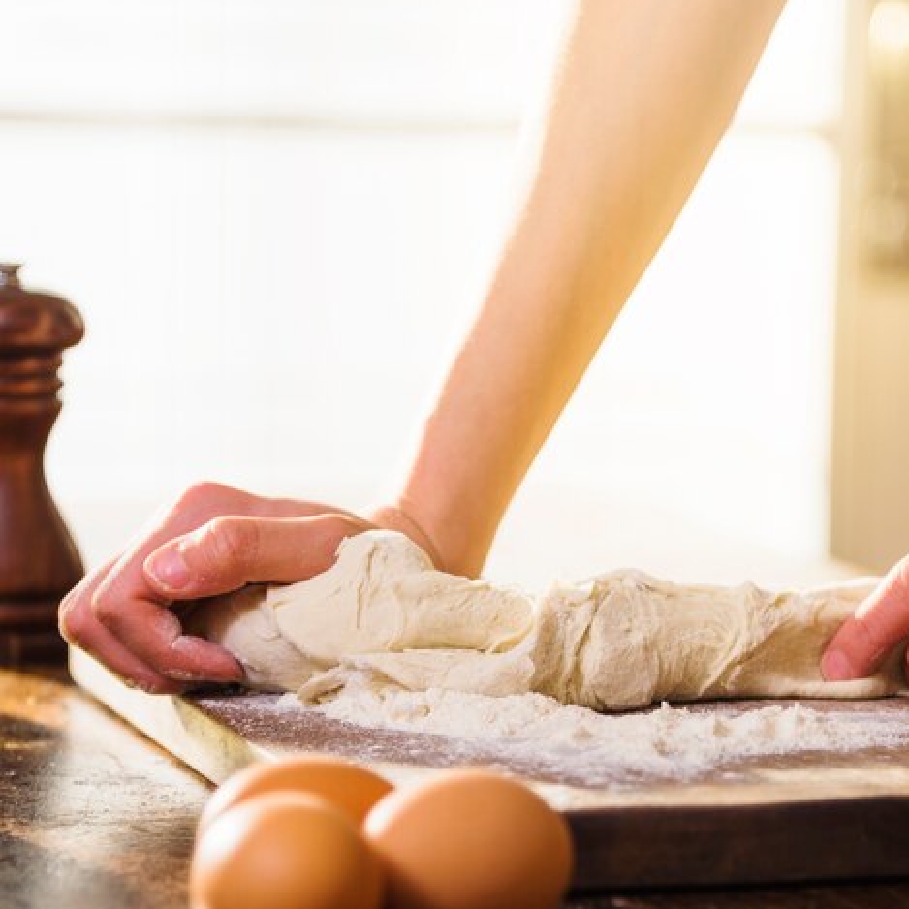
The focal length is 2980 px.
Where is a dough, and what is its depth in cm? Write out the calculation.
Position in the image: (533, 634)
Edges: (196, 617), (900, 663)
Size in pixels = √((900 − 196)² + (663 − 617)²) = 706 px
True size ≈ 25.9 cm
Distance from the camera = focal length × true size ÷ size in pixels = 2980 × 25.9 ÷ 706 = 109.3 cm
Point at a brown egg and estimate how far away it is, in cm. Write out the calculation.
Position in the image: (470, 861)
Edges: (373, 847), (572, 867)
Size in pixels = √((572 − 373)² + (867 − 847)²) = 200 px
True size ≈ 5.4 cm
Distance from the camera = focal length × true size ÷ size in pixels = 2980 × 5.4 ÷ 200 = 80.5 cm
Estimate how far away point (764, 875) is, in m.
0.892
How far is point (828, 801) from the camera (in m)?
0.895
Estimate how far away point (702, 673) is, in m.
1.100
